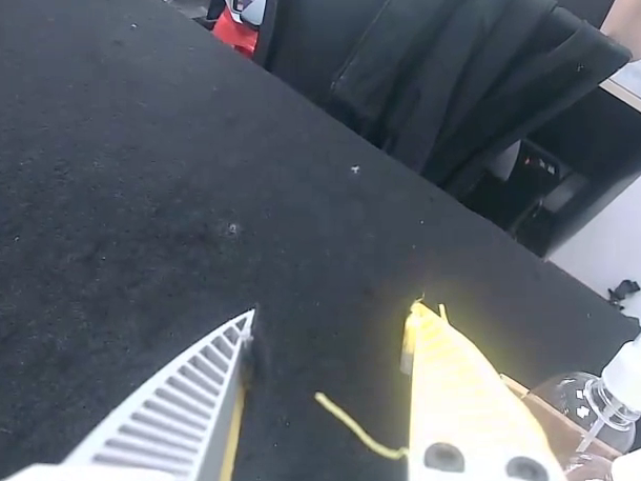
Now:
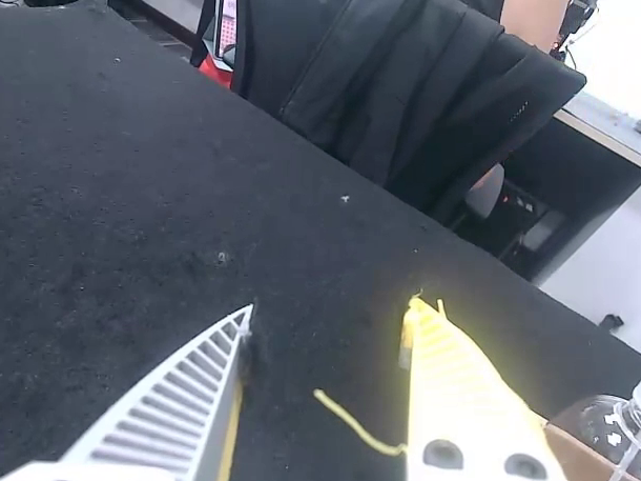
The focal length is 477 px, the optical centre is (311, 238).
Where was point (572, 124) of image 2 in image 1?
[602, 83]
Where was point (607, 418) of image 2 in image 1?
[579, 393]
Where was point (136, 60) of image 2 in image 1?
[152, 26]
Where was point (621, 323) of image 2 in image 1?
[637, 289]
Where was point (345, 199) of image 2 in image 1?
[355, 170]
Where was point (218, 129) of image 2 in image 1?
[232, 99]
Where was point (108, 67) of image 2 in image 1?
[125, 35]
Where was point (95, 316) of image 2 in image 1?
[116, 284]
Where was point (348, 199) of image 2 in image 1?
[358, 170]
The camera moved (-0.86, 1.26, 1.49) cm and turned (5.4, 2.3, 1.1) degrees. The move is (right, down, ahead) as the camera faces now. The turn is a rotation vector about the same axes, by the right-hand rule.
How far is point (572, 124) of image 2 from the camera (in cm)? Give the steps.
Match in image 1: (602, 83)
Lens distortion: small
Corrected for the turn = (602, 83) rotated by (-5.4, -2.3, -1.1) degrees = (567, 129)
Disparity in x = 567 - 572 = -5 px, too small to triangulate
Estimated depth ≈ 160.5 cm
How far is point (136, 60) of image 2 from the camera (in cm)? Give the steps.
Match in image 1: (152, 26)
Lens distortion: small
Corrected for the turn = (152, 26) rotated by (-5.4, -2.3, -1.1) degrees = (133, 78)
Disparity in y = 78 - 60 = 18 px
Pixels from centre = 78 - 238 = -160 px
Depth = (focal length × move down - pixels from centre × move ahead) / disparity = (477 × 1.26 - (-160) × 1.49) / 18 = (601.02 - (-238.4)) / 18 = 839.42 / 18 = 46.6 cm
